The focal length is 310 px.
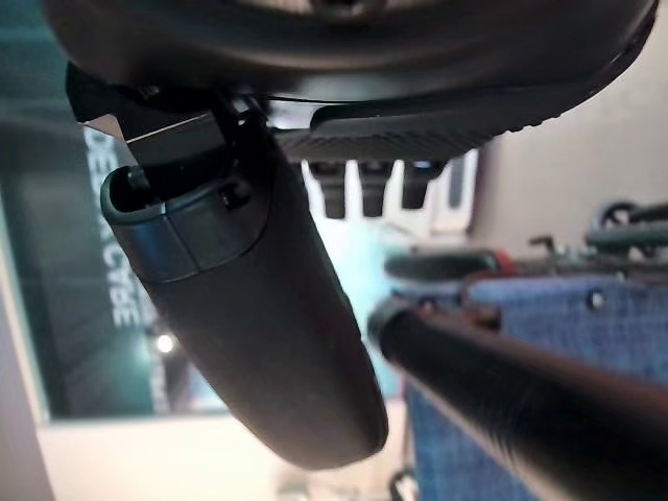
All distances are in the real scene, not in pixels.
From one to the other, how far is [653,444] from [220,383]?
106mm

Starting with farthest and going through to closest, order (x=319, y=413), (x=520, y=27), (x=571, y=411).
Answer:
(x=571, y=411) → (x=319, y=413) → (x=520, y=27)

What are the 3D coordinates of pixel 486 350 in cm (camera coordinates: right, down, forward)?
(6.3, 3.7, 12.9)

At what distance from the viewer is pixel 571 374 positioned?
10.7 centimetres

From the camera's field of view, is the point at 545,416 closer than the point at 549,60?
No

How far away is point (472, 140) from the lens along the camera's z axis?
0.069m

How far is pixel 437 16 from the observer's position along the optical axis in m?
0.041

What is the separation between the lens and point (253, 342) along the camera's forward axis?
0.061 meters

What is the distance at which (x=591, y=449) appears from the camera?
0.278ft

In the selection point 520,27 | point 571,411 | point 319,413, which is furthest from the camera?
point 571,411

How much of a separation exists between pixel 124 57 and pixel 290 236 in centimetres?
3.5

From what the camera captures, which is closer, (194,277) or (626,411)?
(194,277)

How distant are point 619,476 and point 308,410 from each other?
0.084m

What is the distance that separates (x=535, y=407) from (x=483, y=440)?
0.077 ft

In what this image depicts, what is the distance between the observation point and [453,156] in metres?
0.082

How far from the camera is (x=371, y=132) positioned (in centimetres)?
6.5

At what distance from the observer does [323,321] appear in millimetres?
62

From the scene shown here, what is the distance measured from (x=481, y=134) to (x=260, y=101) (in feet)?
0.146

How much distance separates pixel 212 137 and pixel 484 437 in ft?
0.422

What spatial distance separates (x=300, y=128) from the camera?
0.213ft

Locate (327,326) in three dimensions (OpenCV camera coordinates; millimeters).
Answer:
(-1, 13, 63)

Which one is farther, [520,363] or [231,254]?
[520,363]

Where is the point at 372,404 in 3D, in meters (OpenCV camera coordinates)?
(0.009, 0.034, 0.075)
